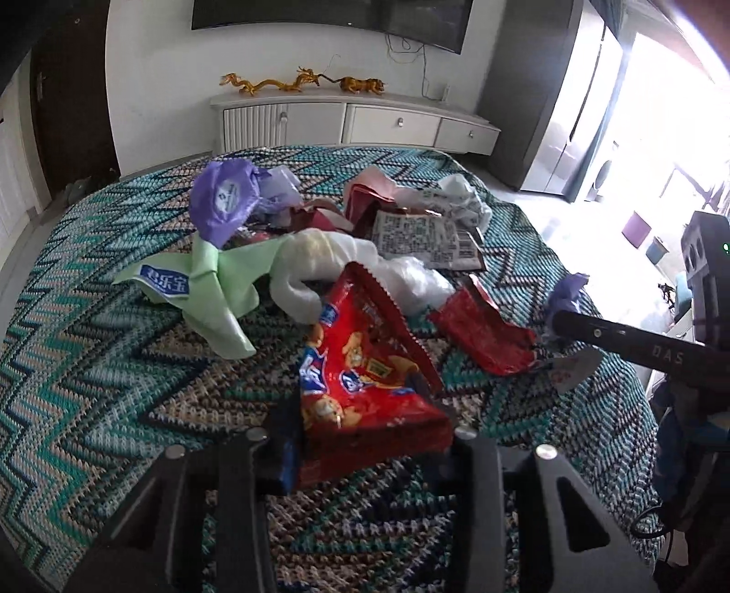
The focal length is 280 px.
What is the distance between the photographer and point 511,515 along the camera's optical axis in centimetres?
9.9

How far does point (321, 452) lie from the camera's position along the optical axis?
0.255ft

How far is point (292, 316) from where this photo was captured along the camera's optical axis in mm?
147

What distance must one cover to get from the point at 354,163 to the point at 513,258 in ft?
0.685

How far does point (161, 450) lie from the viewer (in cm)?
9.7

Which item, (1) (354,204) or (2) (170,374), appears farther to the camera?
(1) (354,204)

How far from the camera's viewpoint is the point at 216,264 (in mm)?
129

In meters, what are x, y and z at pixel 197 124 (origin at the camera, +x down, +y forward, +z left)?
(-0.950, 1.038, 0.852)

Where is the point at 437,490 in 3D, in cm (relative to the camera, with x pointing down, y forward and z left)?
(5.2, 6.6, -2.2)

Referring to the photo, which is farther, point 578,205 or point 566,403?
point 578,205

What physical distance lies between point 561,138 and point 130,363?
2.362m

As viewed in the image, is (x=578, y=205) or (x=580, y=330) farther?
(x=578, y=205)

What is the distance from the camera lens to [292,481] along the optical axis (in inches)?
2.60

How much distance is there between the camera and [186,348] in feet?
0.441

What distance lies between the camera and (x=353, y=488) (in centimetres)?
10.6

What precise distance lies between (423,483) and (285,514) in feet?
0.212

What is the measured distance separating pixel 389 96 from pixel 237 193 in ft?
5.406

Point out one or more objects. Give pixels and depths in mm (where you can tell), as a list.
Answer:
- white sideboard (356, 122): 1198 mm
- zigzag knit cloth (91, 365)
- printed packet (424, 237): 185 mm
- purple bag (224, 200): 118 mm
- green bag (205, 283): 122 mm
- red wrapper (483, 332): 155 mm
